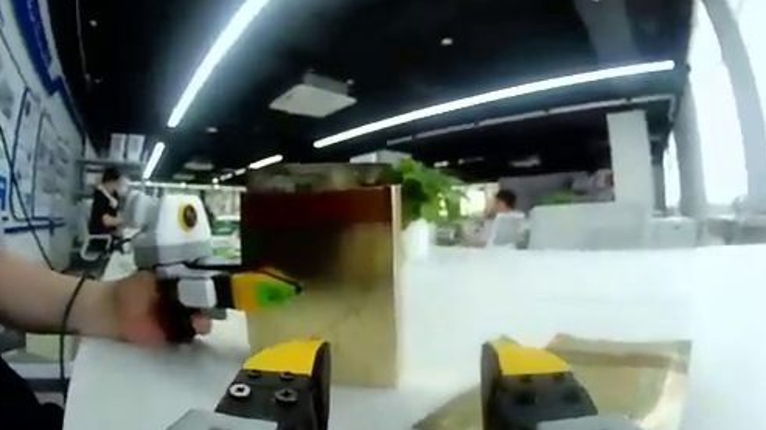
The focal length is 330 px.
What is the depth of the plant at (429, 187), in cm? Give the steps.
True size ~ 16.4 cm
Endpoints: (427, 166), (432, 220)
Size in the image = sqrt((432 - 427)**2 + (220 - 166)**2) = 54 px
Depth = focal length * true size / size in the image = 330 * 16.4 / 54 = 100.2 cm
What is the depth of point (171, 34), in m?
2.668
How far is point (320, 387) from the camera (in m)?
0.086
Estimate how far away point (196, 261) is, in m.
0.264
